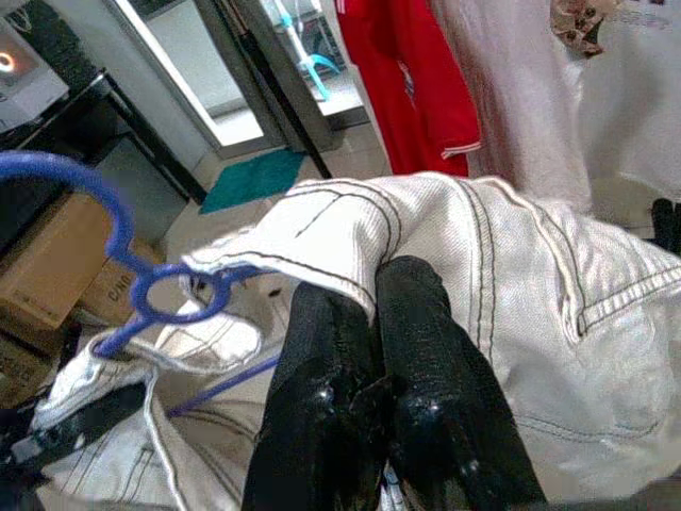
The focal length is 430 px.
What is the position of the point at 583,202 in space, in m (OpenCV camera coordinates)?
(0.418, -0.082, 0.738)

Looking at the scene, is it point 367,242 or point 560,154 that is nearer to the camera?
point 367,242

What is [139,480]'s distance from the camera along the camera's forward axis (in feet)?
0.60

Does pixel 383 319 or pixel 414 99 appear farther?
pixel 414 99

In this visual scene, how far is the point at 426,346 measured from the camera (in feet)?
0.21

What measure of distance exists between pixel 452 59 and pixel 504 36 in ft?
0.34

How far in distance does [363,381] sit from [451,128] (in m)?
0.59

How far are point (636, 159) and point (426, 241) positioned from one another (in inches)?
29.03

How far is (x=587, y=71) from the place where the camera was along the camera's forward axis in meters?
0.59

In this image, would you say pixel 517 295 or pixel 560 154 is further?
pixel 560 154

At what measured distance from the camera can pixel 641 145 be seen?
660 millimetres

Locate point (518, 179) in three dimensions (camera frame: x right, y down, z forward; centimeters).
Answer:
(31.5, -12.7, 76.2)

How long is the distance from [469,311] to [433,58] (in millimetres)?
513

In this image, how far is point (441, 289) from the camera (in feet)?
0.25

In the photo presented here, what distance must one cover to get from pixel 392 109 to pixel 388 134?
0.10 m

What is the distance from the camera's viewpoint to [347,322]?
0.230 feet

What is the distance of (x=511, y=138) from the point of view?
70.4 centimetres

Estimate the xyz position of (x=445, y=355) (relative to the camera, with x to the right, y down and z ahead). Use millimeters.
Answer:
(15, 15, 63)

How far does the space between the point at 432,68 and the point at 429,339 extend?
564 mm

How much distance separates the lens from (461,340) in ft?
0.22

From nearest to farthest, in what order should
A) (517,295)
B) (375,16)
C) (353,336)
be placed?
(353,336)
(517,295)
(375,16)

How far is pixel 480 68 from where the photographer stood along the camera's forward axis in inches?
25.78

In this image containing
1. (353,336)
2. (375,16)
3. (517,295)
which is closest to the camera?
(353,336)
